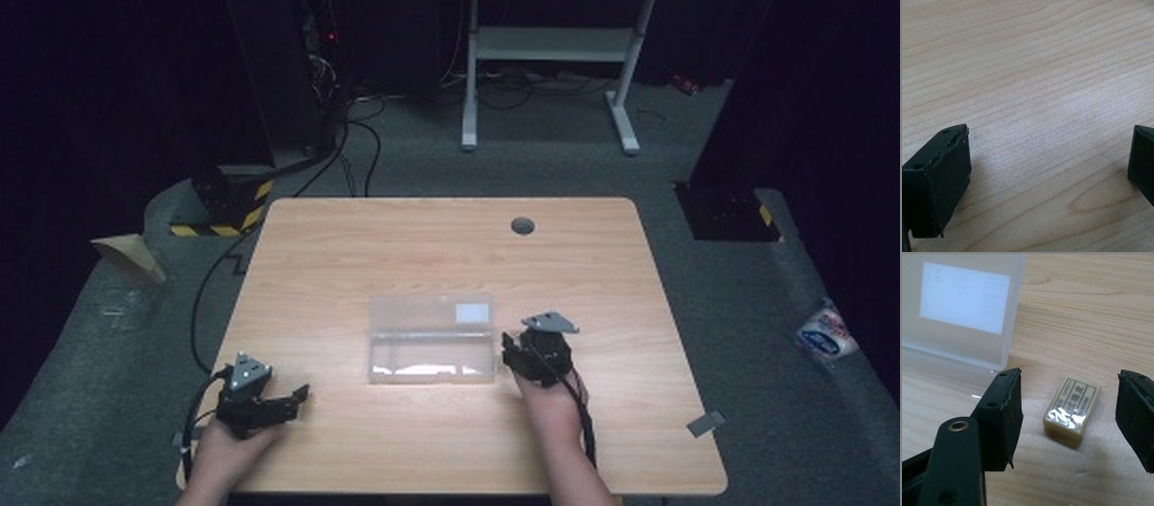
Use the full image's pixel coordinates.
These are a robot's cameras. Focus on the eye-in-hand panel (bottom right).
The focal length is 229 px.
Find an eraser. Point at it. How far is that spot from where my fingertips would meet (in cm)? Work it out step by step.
Where the fingertips would meet: at (1068, 392), depth ~ 11.2 cm
Eraser: at (1071, 411), depth ~ 12.3 cm
Ahead = object depth - fingertip depth = 12.3 - 11.2 = 1.1 cm
Right of the fingertips ~ 0.2 cm
Down from the fingertips ~ 1.0 cm
Straight-line distance = sqrt(ahead**2 + right**2 + down**2) = sqrt(1.1**2 + 0.2**2 + 1.0**2) = 1.5 cm
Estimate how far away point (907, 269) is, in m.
0.14
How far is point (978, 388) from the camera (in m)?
0.15
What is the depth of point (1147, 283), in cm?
20.2
